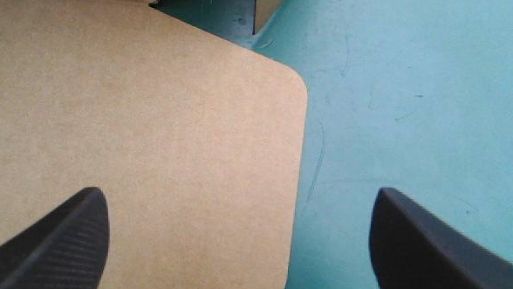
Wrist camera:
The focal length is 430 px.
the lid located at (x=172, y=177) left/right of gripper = left
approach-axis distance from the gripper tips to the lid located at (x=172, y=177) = 91 mm
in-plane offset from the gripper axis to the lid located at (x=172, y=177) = left 33 mm, then down 41 mm
